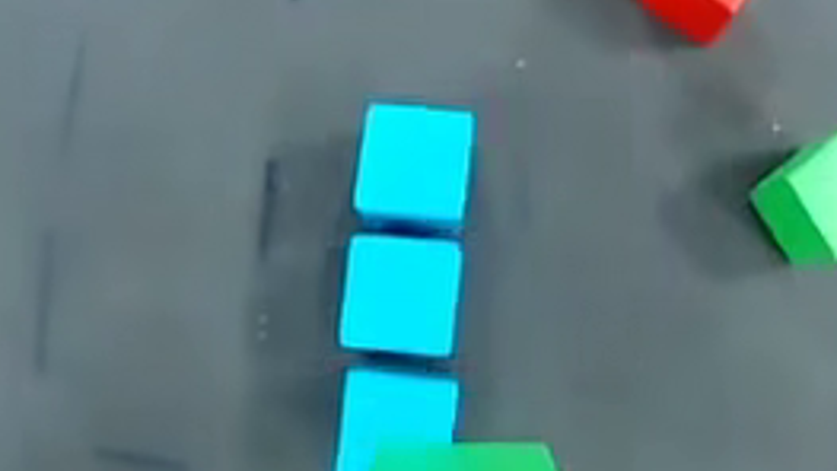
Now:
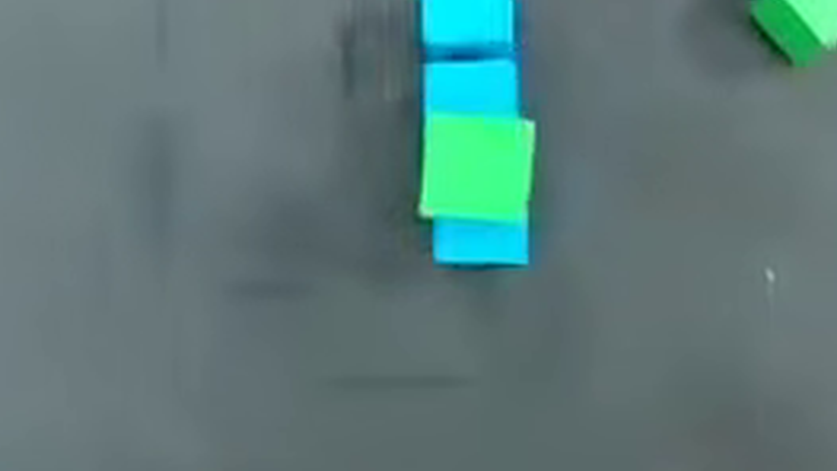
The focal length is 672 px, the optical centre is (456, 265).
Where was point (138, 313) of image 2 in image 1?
[9, 447]
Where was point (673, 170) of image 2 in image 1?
[635, 383]
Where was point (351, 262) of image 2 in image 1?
[244, 443]
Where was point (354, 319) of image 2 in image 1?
out of view
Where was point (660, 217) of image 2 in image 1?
[612, 437]
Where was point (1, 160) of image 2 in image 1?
out of view
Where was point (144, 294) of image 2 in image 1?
[17, 428]
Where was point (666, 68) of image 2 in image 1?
[644, 259]
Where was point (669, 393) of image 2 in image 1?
out of view
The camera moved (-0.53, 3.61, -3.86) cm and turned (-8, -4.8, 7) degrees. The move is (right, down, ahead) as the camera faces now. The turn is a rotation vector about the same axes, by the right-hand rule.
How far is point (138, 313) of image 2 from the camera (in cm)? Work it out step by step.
Match in image 1: (9, 447)
Lens distortion: too large to triangulate
Depth by eye ≈ 26.2 cm
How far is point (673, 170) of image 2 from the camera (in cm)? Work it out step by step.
Match in image 1: (635, 383)
Lens distortion: too large to triangulate
Depth by eye ≈ 24.1 cm
